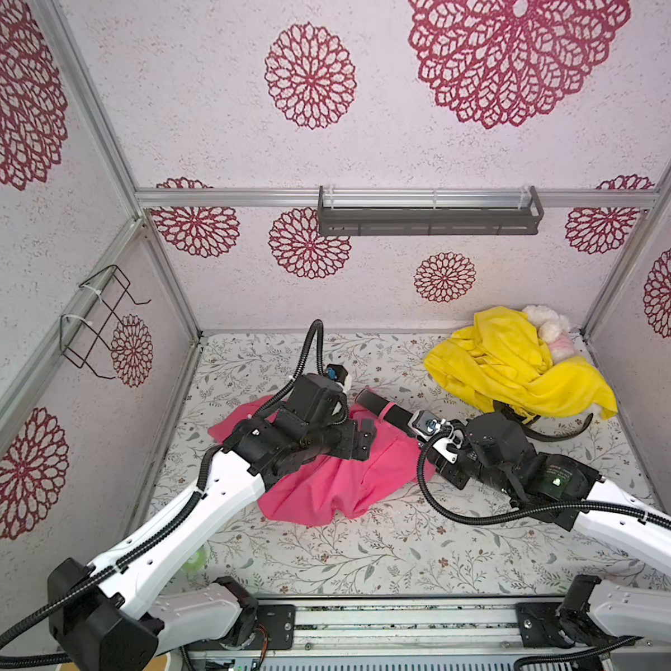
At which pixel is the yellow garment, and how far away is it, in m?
(501, 359), 1.010 m
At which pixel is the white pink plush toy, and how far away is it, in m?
(553, 327), 1.025 m
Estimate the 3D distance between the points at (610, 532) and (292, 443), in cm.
38.9
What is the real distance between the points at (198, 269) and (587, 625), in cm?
113.6
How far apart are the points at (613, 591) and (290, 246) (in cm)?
96.9
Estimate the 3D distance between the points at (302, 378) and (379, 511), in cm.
45.9
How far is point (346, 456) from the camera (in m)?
0.661
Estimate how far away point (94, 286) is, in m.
0.797
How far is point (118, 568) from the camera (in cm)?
40.6
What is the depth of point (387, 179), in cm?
92.9
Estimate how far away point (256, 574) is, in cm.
81.5
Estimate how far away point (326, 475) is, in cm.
78.3
